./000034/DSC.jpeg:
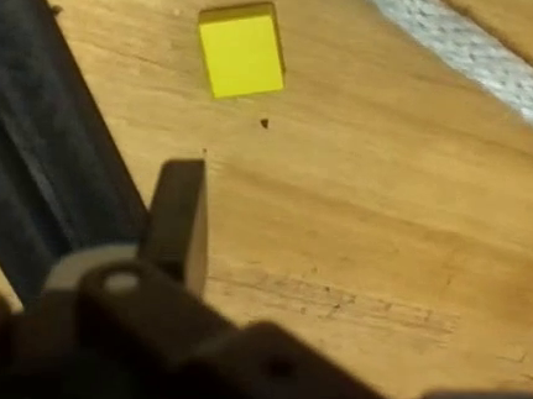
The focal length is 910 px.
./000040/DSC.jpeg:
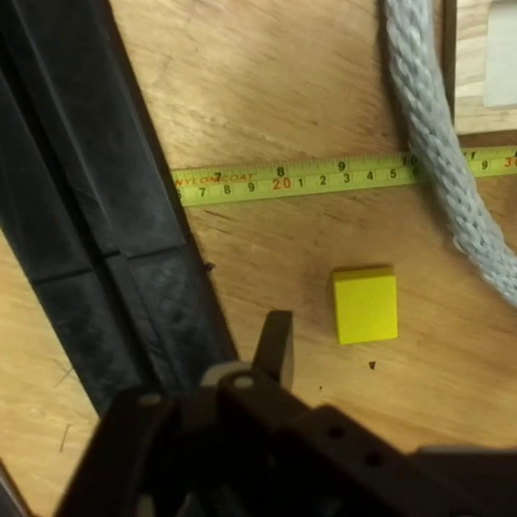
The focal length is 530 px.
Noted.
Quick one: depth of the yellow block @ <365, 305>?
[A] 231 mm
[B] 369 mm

[A]

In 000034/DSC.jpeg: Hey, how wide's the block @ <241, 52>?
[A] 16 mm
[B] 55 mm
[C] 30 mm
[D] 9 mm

[C]

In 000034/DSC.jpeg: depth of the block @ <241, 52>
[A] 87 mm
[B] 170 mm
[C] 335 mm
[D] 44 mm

[C]

